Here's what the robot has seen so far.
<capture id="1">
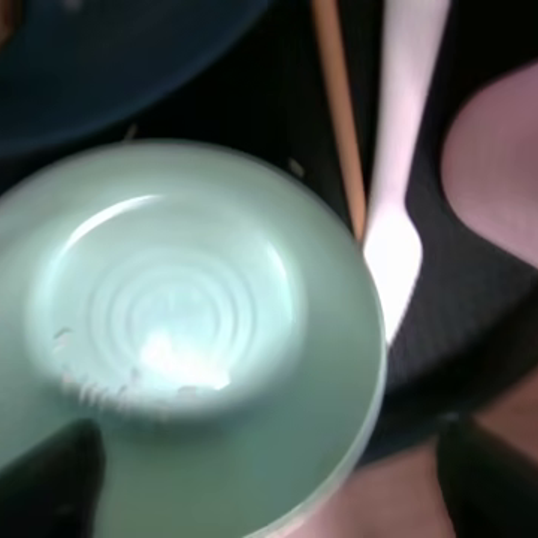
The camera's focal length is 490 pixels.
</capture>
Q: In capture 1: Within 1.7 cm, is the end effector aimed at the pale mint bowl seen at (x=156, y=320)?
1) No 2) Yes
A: 1
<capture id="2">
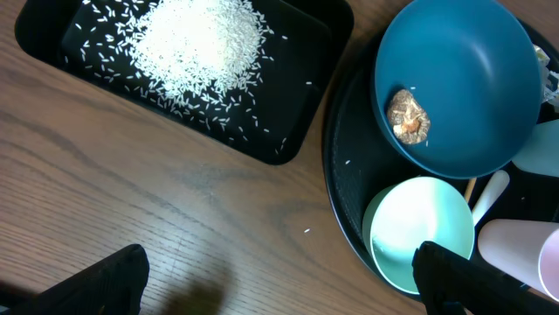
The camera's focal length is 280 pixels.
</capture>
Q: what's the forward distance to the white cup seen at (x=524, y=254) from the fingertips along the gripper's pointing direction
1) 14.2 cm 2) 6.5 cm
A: 1
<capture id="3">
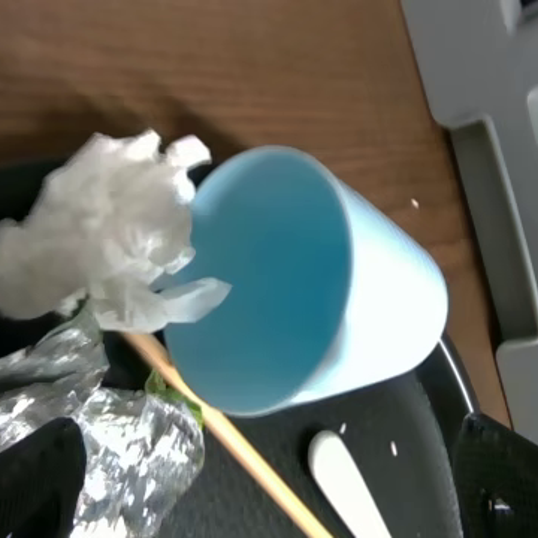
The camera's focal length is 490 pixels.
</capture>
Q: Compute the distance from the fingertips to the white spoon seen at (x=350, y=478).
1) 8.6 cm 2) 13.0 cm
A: 2
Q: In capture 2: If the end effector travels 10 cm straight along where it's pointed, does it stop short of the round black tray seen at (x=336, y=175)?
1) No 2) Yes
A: 2
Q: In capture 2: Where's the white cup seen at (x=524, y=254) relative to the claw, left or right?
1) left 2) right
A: 2
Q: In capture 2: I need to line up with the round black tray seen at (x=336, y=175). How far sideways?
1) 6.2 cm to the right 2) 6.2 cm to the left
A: 1
